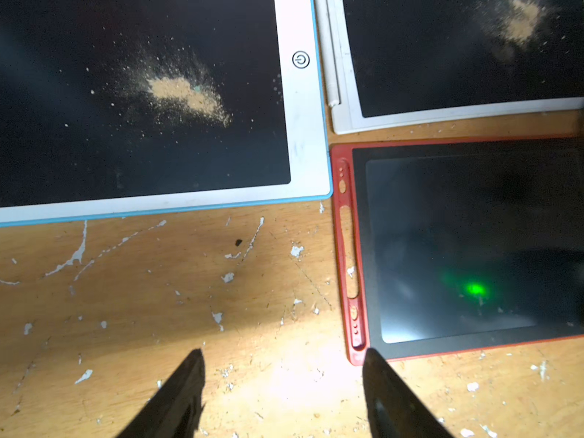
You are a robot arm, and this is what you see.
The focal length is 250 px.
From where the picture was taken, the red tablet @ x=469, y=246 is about 18.7 centimetres away.
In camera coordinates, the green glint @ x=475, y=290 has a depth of 18.5 centimetres.
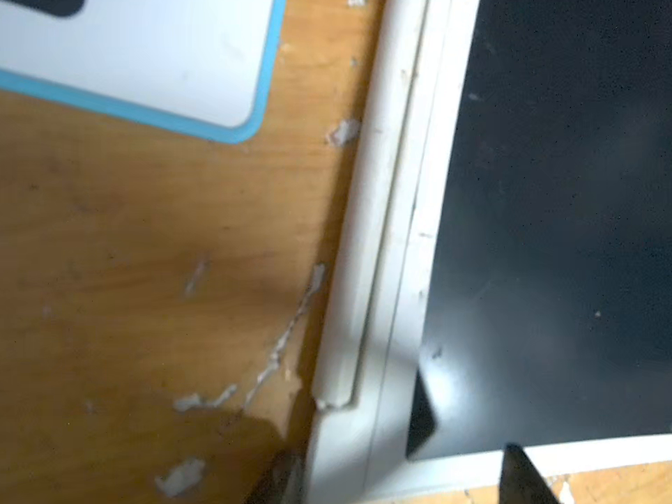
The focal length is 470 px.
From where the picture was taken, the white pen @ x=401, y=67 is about 9.2 centimetres away.
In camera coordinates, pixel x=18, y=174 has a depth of 7.9 centimetres.
